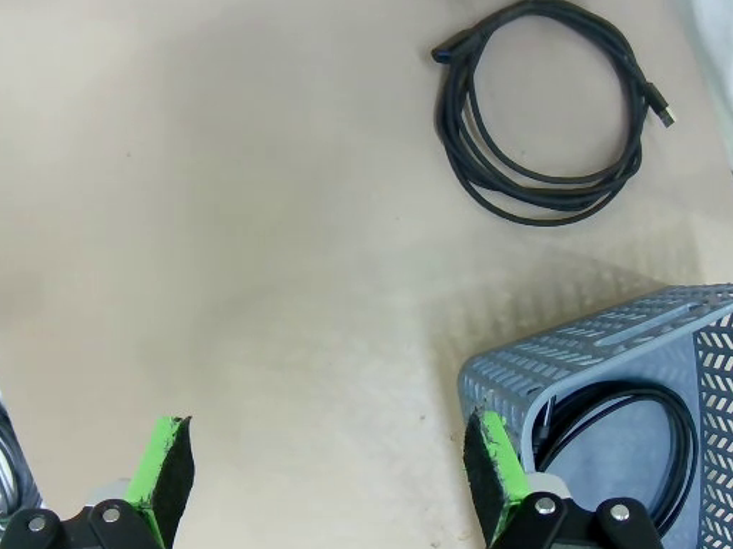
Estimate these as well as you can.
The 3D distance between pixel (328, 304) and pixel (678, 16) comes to 387 millimeters.
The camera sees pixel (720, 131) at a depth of 358 millimeters.
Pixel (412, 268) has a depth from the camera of 325 millimeters.
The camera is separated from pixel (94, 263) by 298 millimeters.
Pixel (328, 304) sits 318 millimeters from the camera.
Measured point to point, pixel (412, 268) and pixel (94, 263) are 204 millimeters apart.
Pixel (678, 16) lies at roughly 353 millimeters from the camera.
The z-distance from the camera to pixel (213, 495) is 310 millimeters.
